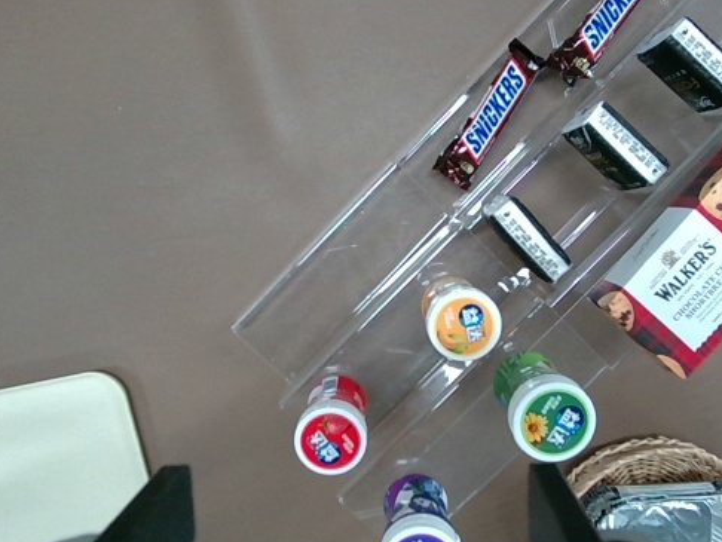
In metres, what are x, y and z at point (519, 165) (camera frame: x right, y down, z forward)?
(0.154, -0.103, 0.563)

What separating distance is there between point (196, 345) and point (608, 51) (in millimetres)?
488

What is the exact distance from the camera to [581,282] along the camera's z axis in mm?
549

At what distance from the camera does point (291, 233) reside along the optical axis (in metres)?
0.583

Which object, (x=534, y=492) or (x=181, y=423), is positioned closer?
(x=534, y=492)

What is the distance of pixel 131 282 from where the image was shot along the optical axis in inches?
23.37

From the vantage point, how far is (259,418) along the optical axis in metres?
0.606

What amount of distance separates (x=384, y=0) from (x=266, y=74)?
0.131 metres

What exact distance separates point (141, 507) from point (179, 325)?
497 millimetres

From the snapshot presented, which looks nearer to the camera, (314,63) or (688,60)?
(688,60)

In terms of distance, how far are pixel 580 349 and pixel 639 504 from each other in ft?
0.477

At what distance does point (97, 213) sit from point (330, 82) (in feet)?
0.839

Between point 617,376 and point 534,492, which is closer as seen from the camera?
point 534,492

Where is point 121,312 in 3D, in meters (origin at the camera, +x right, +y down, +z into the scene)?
(-0.233, 0.041, 0.598)

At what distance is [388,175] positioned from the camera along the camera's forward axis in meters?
0.571

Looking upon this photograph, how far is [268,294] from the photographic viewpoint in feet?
1.931

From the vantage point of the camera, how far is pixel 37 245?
59.1cm

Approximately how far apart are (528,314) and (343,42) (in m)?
0.315

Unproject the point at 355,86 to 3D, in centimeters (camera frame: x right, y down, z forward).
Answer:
(-0.5, -17.7, 56.7)

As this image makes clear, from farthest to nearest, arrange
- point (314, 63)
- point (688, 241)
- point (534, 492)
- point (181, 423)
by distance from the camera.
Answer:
point (181, 423)
point (314, 63)
point (688, 241)
point (534, 492)

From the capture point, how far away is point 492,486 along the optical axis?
610mm

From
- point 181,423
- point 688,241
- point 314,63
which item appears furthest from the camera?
point 181,423

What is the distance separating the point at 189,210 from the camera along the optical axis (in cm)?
58.4
